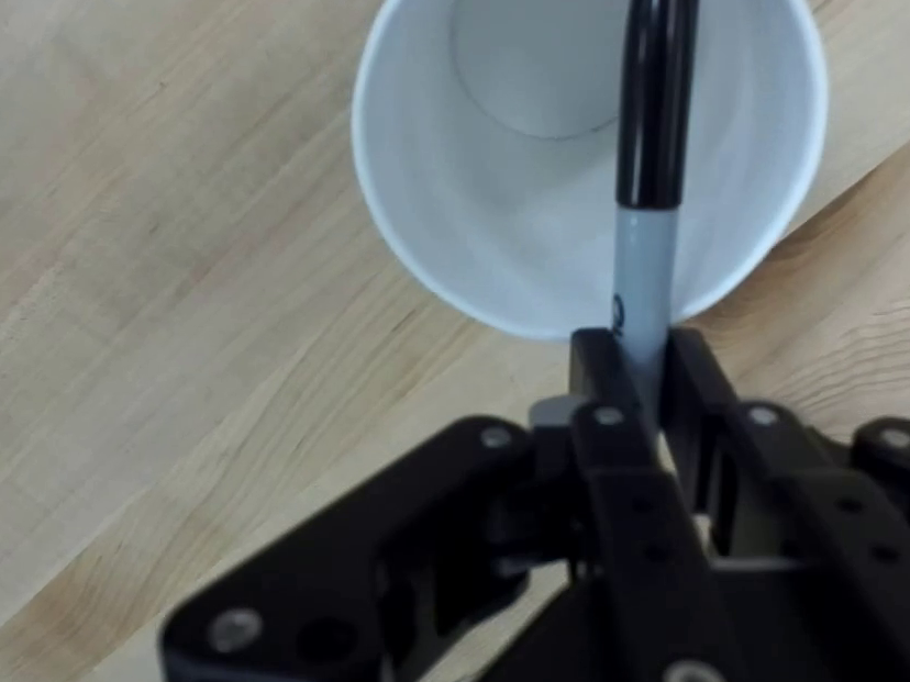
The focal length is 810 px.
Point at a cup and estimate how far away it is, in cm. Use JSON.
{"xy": [487, 82], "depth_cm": 25.3}
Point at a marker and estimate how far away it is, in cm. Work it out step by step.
Position in the image: (658, 52)
Endpoints: (618, 171), (682, 176)
Apparent size = sqrt((682 - 618)^2 + (176 - 171)^2) = 64 px
True size: about 1.2 cm
Depth = focal length * true size / apparent size = 810 * 1.2 / 64 = 15.2 cm
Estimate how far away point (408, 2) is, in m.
0.154
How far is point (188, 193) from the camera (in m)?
0.280
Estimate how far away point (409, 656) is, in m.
0.100
